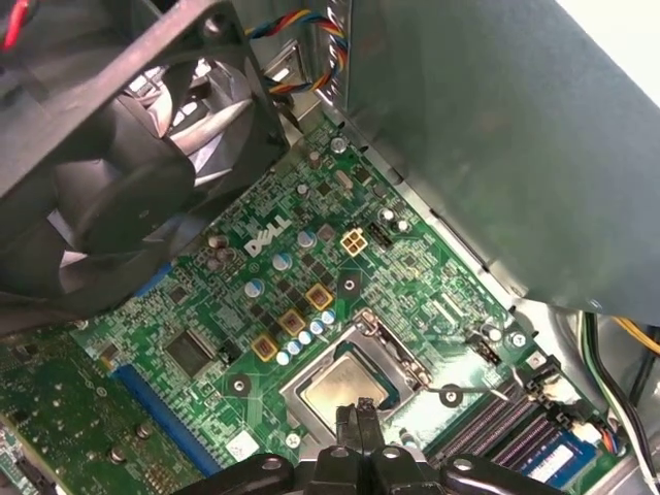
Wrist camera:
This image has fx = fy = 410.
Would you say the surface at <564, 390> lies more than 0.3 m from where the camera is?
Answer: no
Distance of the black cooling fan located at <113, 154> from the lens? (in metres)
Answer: 0.094 m
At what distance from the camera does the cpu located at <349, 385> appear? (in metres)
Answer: 0.199 m
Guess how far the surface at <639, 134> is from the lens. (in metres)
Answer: 0.071 m
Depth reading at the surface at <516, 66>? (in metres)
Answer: 0.084 m
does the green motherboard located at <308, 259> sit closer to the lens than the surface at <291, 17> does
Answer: no
